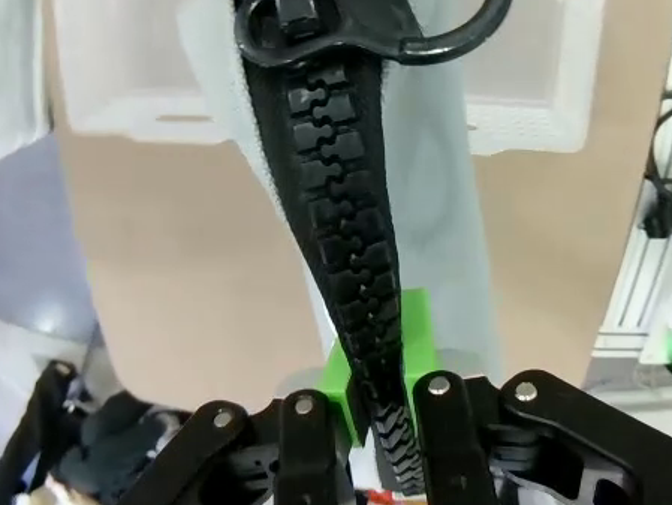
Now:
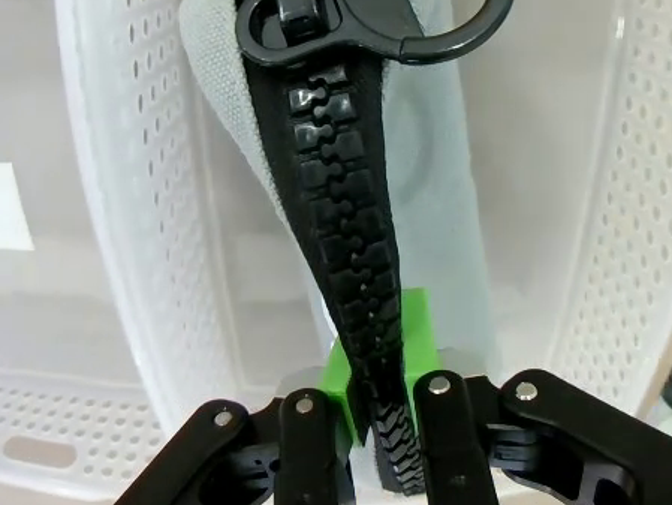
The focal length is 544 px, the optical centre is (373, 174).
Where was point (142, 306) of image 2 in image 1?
out of view
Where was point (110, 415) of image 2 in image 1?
hidden
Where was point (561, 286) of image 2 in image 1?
[553, 26]
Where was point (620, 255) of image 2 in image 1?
out of view
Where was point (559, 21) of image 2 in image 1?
out of view
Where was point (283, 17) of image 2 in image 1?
moved
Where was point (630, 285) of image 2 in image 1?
out of view
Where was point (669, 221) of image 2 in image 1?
out of view
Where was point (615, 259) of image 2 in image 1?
out of view
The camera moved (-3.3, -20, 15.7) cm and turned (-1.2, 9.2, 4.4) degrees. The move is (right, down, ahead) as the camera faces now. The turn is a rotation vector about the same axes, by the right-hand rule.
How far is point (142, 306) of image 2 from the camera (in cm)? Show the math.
Match in image 1: out of view, so can't triangulate
Depth by eye ~ 17.6 cm
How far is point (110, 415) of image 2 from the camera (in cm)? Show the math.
Match in image 1: hidden, so can't triangulate
Depth by eye ~ 27.0 cm
